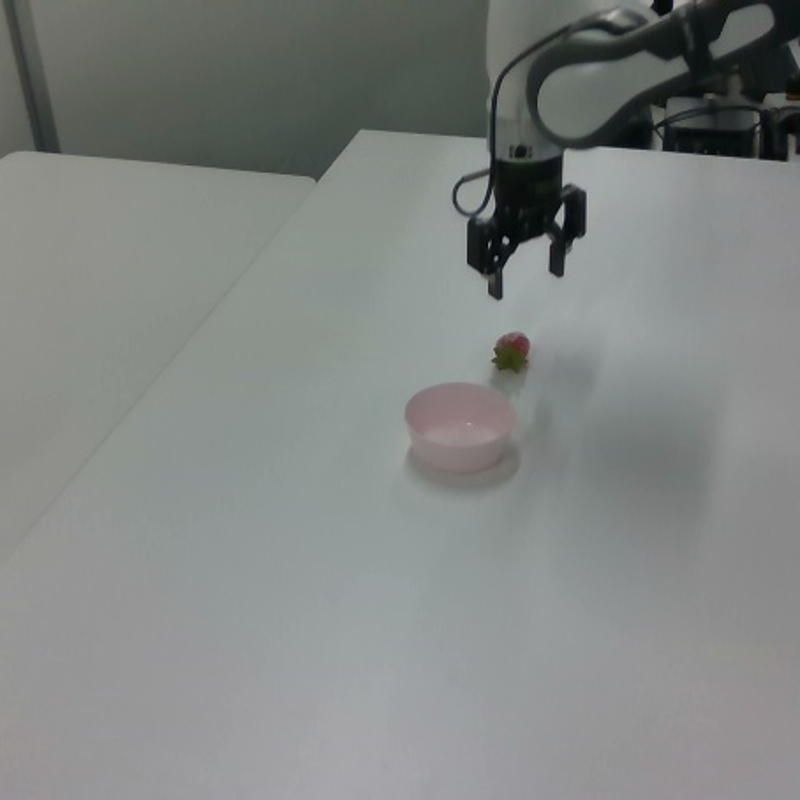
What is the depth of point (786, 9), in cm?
87.3
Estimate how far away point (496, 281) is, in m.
1.233
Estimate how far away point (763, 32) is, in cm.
88.9
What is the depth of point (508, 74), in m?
1.080
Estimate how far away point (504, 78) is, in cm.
108.6
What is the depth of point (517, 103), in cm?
109.6
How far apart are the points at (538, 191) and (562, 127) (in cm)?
16.5
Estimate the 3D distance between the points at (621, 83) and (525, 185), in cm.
20.9
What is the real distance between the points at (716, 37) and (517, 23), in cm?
21.0
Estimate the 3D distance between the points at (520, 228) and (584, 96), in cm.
24.1
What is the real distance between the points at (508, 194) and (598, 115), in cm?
20.3
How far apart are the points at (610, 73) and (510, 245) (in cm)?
27.7
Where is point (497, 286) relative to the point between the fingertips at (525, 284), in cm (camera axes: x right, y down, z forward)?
-3.9, 0.6, -2.9
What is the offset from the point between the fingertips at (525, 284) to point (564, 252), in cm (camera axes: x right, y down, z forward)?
4.2, -3.5, -1.5
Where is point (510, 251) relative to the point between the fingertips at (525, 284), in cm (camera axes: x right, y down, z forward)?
-3.1, -3.0, -6.0
